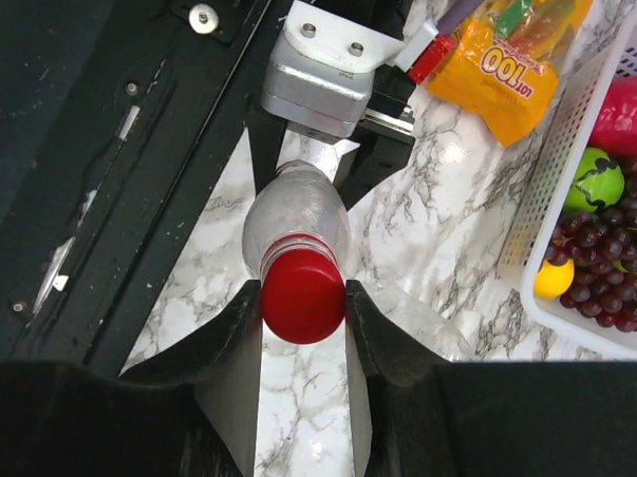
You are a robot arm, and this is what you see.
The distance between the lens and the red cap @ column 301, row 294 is 14.3 cm.
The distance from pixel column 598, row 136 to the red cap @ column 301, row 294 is 46.0 cm.
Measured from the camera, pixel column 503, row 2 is 41.5 cm away.
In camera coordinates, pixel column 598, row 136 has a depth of 45.0 cm.
